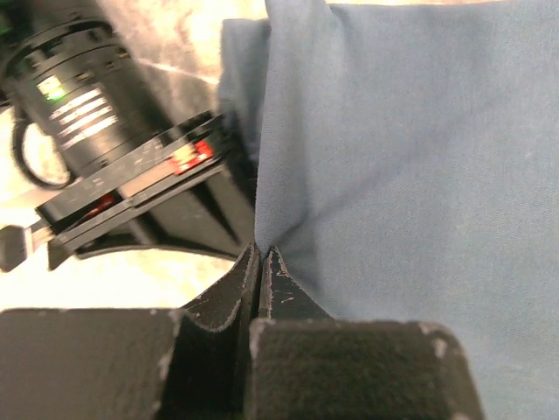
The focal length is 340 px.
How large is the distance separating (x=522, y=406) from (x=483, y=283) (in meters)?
0.077

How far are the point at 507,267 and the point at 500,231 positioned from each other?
0.070 feet

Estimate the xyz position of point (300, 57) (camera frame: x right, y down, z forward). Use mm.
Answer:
(12, -83, 182)

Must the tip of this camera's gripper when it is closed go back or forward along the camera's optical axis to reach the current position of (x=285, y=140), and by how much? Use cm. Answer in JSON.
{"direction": "forward", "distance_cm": 3.4}

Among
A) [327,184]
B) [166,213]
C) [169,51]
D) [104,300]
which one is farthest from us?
[104,300]

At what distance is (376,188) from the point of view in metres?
0.200

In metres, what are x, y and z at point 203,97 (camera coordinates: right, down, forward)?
(-0.049, -0.075, 0.224)

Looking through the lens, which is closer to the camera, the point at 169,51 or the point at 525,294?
the point at 525,294

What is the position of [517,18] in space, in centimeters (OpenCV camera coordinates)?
(12.4, -10.0, 17.5)

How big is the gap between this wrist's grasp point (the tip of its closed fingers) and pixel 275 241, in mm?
34

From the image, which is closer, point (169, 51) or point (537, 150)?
point (537, 150)

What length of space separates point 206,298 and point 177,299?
167 millimetres

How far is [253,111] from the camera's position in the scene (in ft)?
0.679

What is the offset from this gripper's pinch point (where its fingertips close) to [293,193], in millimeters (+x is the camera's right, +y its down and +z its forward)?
(14, -28, 43)

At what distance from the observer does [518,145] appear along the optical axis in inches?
7.31

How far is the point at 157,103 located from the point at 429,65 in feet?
0.490

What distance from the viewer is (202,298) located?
0.087m

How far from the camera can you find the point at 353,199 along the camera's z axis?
20.1 cm

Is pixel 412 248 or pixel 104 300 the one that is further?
pixel 104 300

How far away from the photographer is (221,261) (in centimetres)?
23.1

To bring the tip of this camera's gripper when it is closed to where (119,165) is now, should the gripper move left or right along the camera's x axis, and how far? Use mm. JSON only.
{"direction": "left", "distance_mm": 66}

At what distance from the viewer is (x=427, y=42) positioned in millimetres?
185

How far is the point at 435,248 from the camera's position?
0.655 feet

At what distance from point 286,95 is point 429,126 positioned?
0.083 metres

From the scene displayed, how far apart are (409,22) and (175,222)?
0.548ft

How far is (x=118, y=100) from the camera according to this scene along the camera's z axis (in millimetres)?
161

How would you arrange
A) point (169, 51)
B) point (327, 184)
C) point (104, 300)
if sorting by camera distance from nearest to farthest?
point (327, 184), point (169, 51), point (104, 300)
